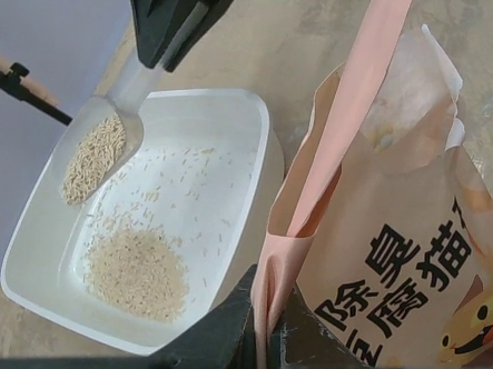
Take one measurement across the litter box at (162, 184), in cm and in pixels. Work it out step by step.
Physical size ~ 27.5 cm
Edges: (93, 338), (205, 90)
Size in the image = sqrt((205 - 93)**2 + (338 - 90)**2) = 272 px
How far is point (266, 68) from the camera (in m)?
0.565
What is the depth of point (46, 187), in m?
0.576
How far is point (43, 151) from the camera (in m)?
0.734
